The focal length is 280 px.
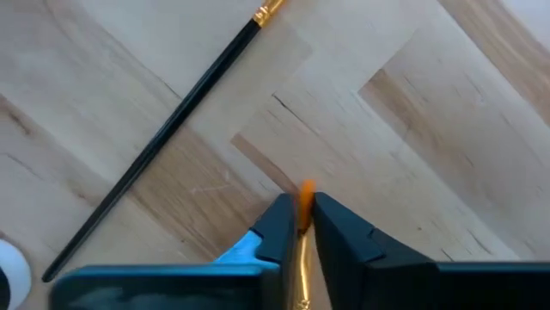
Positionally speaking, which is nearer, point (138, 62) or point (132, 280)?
point (132, 280)

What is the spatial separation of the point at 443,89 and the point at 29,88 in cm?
14.2

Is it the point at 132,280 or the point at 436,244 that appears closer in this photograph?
the point at 132,280

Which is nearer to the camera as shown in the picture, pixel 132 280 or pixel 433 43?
pixel 132 280

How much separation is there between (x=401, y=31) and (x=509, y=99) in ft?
0.16

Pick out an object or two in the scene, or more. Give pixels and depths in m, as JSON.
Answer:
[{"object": "orange-tipped paintbrush", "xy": [305, 197], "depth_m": 0.103}]

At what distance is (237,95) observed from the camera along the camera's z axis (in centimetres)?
9.6

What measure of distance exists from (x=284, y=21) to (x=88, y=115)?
7.4cm

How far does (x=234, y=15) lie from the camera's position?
0.300 ft

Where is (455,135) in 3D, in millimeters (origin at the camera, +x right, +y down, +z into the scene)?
(64, -7, 102)

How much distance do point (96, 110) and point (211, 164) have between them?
43 mm

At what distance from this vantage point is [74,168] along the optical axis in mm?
97

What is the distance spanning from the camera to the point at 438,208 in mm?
107

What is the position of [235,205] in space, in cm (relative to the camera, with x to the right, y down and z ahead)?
(-1.6, 1.8, 10.2)

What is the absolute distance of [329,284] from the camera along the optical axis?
8.4 cm

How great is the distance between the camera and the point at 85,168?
9.7cm

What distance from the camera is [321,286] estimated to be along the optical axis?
4.31 inches

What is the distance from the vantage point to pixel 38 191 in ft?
0.32
